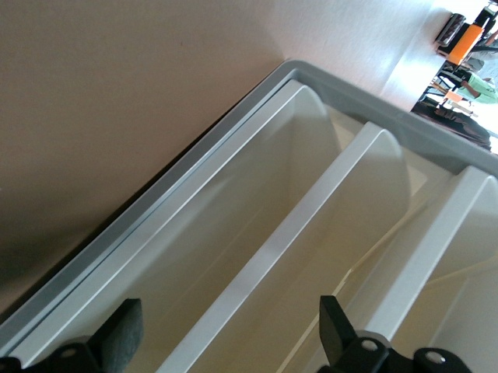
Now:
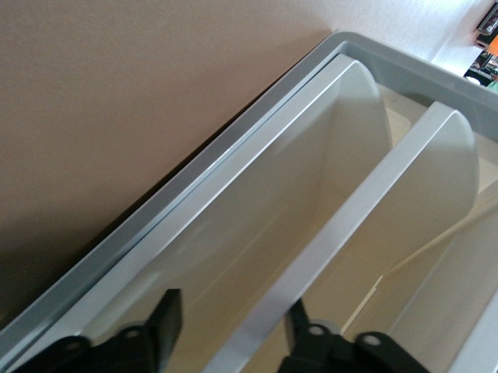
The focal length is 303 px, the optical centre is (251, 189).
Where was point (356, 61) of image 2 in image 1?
[305, 86]
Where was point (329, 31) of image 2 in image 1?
[282, 59]
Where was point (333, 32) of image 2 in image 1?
[285, 60]
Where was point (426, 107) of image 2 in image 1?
[362, 126]
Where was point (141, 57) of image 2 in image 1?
[117, 97]
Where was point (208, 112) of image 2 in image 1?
[176, 133]
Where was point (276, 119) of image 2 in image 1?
[236, 136]
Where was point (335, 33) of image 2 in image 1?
[287, 62]
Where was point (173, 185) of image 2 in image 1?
[147, 194]
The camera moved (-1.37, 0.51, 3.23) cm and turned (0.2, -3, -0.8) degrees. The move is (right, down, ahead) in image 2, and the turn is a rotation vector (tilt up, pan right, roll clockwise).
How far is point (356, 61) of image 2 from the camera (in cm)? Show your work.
Match in image 1: (305, 86)
Lens distortion: small
Without the rotation = (305, 86) rotated by (-0.2, 3, 0.8) degrees = (323, 87)
Disparity in x = 323 − 356 = -33 px
Pixels from centre = 323 − 251 = 72 px
Depth = (focal length × move right − pixels from centre × move ahead) / disparity = (303 × (-1.37) − 72 × 3.23) / (-33) = (-415.11 − 232.56) / (-33) = -647.67 / (-33) = 19.6 cm
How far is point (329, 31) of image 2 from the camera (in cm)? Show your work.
Match in image 1: (282, 59)
Lens distortion: small
Without the rotation = (282, 59) rotated by (-0.2, 3, 0.8) degrees = (300, 60)
Disparity in x = 300 − 329 = -29 px
Pixels from centre = 300 − 251 = 49 px
Depth = (focal length × move right − pixels from centre × move ahead) / disparity = (303 × (-1.37) − 49 × 3.23) / (-29) = (-415.11 − 158.27) / (-29) = -573.38 / (-29) = 19.8 cm
